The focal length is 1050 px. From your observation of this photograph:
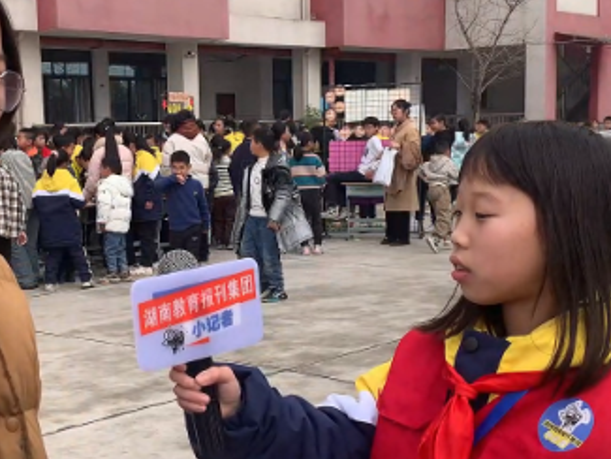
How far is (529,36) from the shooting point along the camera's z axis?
2726cm

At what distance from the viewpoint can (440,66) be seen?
1225 inches

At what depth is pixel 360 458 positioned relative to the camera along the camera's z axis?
1783 mm

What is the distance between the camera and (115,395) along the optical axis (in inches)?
231

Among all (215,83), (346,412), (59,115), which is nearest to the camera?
(346,412)

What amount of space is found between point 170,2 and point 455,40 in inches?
372

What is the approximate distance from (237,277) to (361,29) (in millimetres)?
24459

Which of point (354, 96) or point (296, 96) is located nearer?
point (354, 96)

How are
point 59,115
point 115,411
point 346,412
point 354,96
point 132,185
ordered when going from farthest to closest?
point 59,115 → point 354,96 → point 132,185 → point 115,411 → point 346,412

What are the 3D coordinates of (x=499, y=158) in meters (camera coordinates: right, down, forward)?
(0.29, -0.10, 1.62)

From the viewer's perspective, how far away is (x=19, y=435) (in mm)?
1465

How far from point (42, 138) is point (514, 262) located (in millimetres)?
11784

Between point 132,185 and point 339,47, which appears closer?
point 132,185

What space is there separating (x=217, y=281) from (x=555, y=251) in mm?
503

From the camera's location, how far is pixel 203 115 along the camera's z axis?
2697 cm

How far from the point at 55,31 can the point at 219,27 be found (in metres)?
3.95

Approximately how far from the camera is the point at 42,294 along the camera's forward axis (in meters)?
9.87

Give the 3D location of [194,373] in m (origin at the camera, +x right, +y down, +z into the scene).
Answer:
(-0.16, 0.21, 1.53)

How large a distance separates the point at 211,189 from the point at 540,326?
1158 centimetres

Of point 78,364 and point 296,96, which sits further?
point 296,96

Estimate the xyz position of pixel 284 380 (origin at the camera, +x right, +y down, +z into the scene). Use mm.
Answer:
(-120, 882, 6120)

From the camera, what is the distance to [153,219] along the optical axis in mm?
11078

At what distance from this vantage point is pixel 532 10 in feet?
89.2
